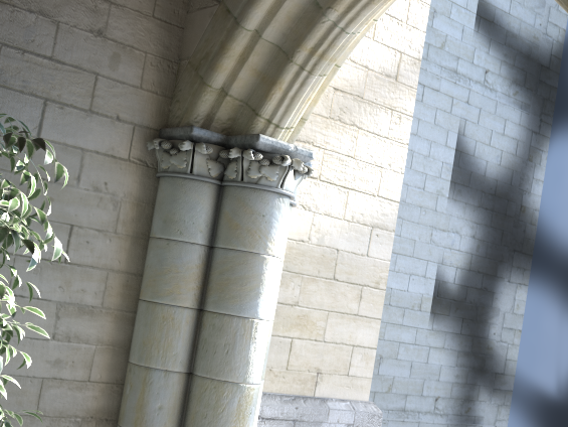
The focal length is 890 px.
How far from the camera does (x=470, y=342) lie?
4404mm

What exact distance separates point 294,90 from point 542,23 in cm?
186

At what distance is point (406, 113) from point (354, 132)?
0.35 meters

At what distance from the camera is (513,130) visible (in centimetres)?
447

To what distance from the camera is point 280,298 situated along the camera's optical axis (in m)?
3.72

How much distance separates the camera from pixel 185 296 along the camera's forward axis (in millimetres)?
3151

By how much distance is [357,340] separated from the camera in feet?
13.2

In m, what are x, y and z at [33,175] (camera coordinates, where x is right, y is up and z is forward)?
(-0.77, 0.12, 2.70)

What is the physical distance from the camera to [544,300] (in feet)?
13.6

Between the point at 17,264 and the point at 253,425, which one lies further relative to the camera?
the point at 253,425

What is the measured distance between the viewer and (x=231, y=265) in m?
3.14

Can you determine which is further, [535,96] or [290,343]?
[535,96]

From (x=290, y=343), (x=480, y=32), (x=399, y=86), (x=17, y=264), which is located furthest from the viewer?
(x=480, y=32)

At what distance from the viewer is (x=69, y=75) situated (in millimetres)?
3082

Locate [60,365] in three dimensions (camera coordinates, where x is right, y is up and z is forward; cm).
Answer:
(-79, -53, 308)

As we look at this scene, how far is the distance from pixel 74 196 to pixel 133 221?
253 mm

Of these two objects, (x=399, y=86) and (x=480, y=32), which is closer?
(x=399, y=86)

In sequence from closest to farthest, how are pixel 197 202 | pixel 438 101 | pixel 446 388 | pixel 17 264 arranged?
pixel 17 264, pixel 197 202, pixel 446 388, pixel 438 101

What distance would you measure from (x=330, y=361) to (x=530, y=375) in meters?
0.95

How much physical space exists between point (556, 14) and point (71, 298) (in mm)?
2744

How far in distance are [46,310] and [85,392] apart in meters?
0.34

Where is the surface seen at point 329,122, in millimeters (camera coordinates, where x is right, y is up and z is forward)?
(193, 391, 3878)

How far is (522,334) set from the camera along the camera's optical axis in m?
9.14
